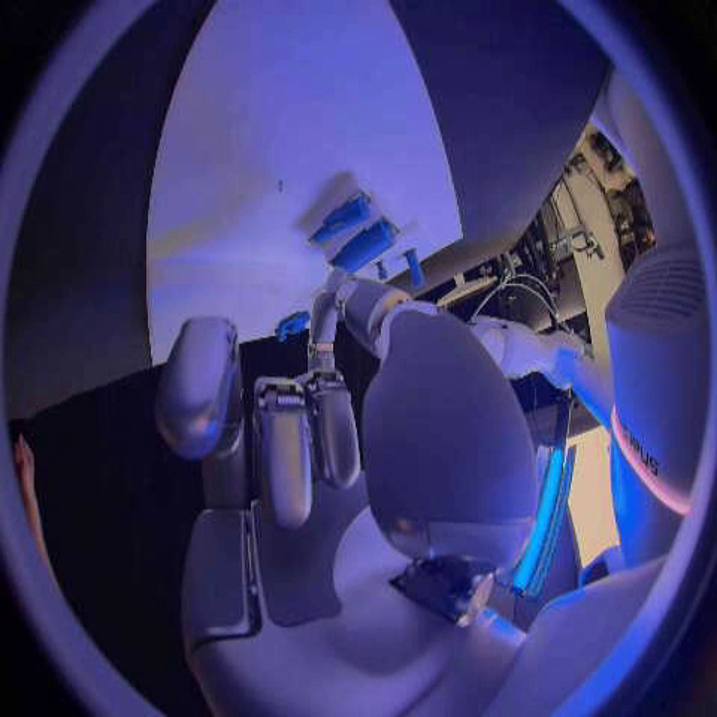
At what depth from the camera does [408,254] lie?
0.267 metres

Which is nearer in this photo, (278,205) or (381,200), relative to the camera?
(278,205)

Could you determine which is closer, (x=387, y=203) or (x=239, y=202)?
(x=239, y=202)

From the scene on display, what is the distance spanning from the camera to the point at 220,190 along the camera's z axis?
0.086m

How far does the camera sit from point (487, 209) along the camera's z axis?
0.768ft

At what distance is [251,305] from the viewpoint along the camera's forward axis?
24.0 cm

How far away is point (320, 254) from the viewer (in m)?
0.206

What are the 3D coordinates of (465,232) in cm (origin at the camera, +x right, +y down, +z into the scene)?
(19.5, -17.5, 29.3)

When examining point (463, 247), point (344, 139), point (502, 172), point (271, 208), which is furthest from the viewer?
point (463, 247)

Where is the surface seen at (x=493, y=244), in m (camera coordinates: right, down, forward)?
(0.365, -0.236, 0.417)

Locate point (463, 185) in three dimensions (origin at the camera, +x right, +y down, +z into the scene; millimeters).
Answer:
(120, -149, 168)

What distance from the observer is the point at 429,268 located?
1.400 ft

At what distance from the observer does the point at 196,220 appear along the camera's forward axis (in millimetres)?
93

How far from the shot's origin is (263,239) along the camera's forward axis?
146mm

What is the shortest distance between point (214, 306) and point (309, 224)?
0.135 m

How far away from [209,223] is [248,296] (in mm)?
119

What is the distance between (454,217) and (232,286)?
286 millimetres

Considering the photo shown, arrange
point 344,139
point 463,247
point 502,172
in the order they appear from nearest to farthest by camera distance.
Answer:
point 344,139, point 502,172, point 463,247

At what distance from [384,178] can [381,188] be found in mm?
10

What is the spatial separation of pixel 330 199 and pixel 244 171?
7.0 centimetres

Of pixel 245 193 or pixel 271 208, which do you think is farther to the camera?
pixel 271 208

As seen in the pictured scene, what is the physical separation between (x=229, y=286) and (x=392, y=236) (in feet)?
0.540

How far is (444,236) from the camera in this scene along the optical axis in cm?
28.4
